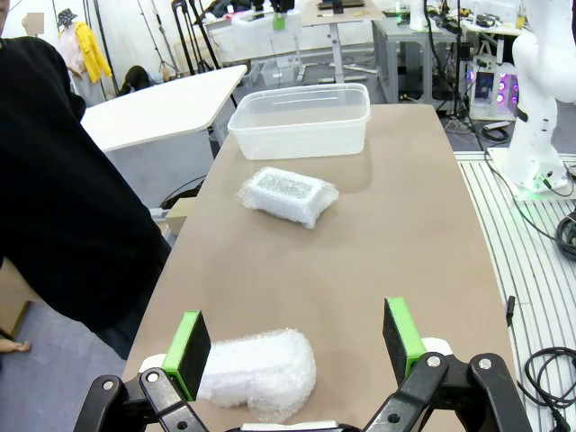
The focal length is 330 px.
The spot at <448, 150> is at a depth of twenty-eight inches.
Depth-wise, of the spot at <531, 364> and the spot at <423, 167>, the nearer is the spot at <531, 364>.
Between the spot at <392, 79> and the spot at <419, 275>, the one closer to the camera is the spot at <419, 275>.
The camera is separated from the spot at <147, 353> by nineteen inches.
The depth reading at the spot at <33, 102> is fifteen inches.
